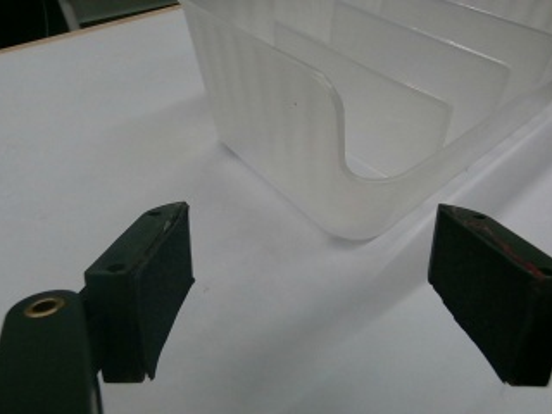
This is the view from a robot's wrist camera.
Between the spot at pixel (259, 282) and the spot at pixel (445, 185), the one more in the foreground is the spot at pixel (259, 282).
Of the container located at (394, 130) and the spot at pixel (85, 370), the more remote from the camera is the container located at (394, 130).
Between the container located at (394, 130) and the spot at pixel (401, 188), the distance is 5.0 cm.
When the spot at pixel (423, 73) and the spot at pixel (401, 188) are compared by camera distance, the farther is the spot at pixel (423, 73).
The estimated depth of the spot at pixel (387, 194) from the camera is 16.0 cm.
The estimated depth of the spot at pixel (297, 61) from the camera is 13.6 cm.
